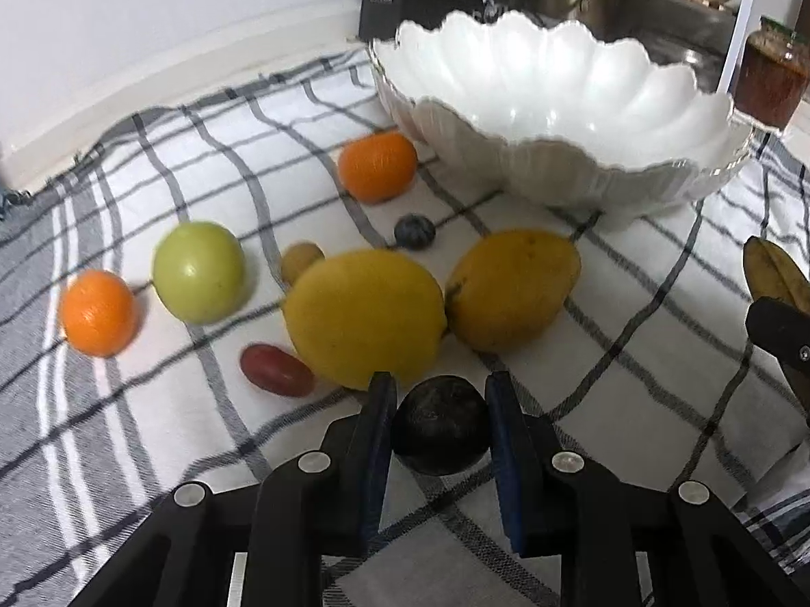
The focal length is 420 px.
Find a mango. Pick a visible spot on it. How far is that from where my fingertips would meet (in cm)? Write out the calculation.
Where the fingertips would meet: at (438, 386), depth ≈ 13.1 cm
Mango: at (514, 288), depth ≈ 16.5 cm
Forward = object depth - fingertip depth = 16.5 - 13.1 = 3.4 cm
Right of the fingertips ≈ 3.0 cm
Down from the fingertips ≈ -3.0 cm
Total distance = √(forward² + right² + down²) = √(3.4² + 3.0² + (-3.0)²) = 5.4 cm
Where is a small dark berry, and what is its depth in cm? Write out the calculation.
Location: (414, 230)
Opposite edges: (392, 231), (436, 234)
Size in the image = √((436 - 392)² + (234 - 231)²) = 44 px
True size ≈ 2.3 cm
Distance = focal length × true size / size in the image = 420 × 2.3 / 44 = 22.0 cm
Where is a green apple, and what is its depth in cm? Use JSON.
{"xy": [199, 271], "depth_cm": 16.3}
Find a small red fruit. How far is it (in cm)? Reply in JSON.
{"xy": [276, 370], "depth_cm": 15.8}
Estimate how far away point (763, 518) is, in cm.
12.8
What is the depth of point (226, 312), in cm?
17.8
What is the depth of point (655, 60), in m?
0.509
